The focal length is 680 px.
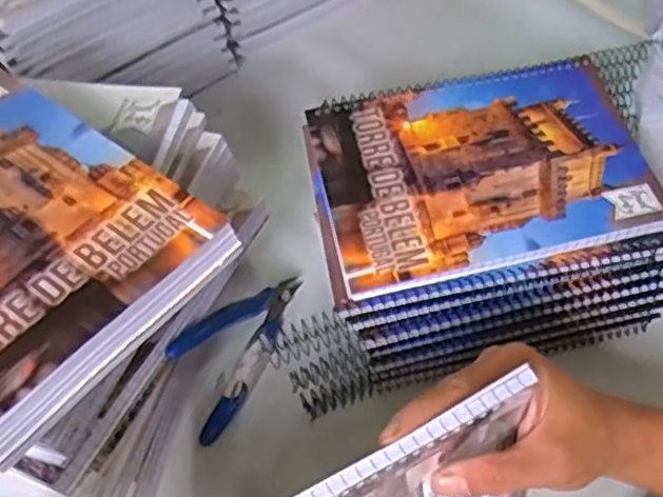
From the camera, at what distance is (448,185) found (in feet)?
1.345

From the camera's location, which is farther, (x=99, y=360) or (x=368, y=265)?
(x=368, y=265)

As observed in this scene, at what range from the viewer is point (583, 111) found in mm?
430

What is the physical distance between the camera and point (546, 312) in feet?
1.306

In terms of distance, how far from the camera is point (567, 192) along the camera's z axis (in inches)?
15.58

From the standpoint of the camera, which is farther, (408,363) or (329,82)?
(329,82)

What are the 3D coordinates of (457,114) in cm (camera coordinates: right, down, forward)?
(8.2, -8.6, 44.1)

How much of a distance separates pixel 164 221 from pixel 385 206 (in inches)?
4.90

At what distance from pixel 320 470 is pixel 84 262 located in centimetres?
18.2

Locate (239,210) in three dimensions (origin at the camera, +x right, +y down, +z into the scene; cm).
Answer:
(-5.4, -2.2, 43.5)

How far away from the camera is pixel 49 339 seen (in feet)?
1.039

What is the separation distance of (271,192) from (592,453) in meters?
0.347

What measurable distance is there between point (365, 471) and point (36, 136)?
0.257 metres

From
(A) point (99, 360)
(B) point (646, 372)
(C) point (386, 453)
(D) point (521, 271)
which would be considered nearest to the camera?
(C) point (386, 453)

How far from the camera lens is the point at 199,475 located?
40.7 centimetres

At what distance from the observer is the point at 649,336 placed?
0.419 meters

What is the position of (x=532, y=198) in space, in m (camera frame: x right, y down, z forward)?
(0.119, -0.030, 0.395)

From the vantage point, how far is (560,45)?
2.029 ft

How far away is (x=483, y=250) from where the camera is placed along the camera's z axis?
1.240ft

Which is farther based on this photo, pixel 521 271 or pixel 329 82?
pixel 329 82

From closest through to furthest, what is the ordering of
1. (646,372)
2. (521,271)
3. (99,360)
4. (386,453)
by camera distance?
(386,453)
(99,360)
(521,271)
(646,372)

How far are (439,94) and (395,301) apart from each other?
0.157 m

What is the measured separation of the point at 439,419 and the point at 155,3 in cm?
41.6
